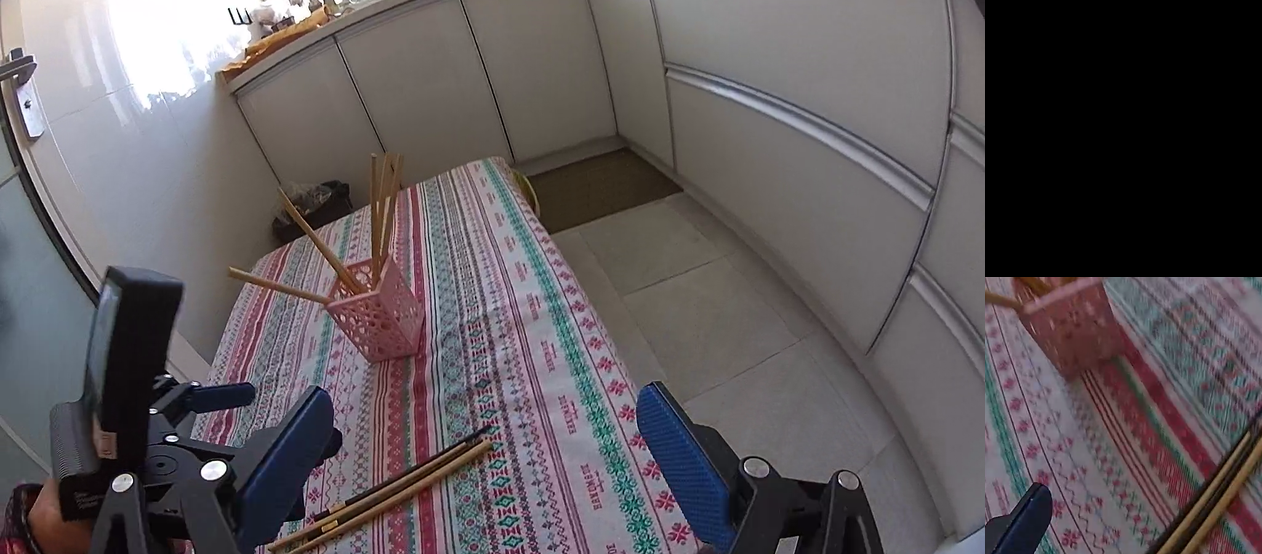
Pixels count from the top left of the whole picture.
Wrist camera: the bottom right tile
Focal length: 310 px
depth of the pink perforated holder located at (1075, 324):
22.7 centimeters
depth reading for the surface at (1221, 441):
22.8 centimeters
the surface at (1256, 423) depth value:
22.7 centimeters
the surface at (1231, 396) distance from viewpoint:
24.1 centimeters
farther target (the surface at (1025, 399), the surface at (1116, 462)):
The surface at (1025, 399)
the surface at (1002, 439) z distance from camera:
27.2 centimeters
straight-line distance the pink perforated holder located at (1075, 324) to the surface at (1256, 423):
16.3 centimeters
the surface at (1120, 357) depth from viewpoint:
28.0 centimeters
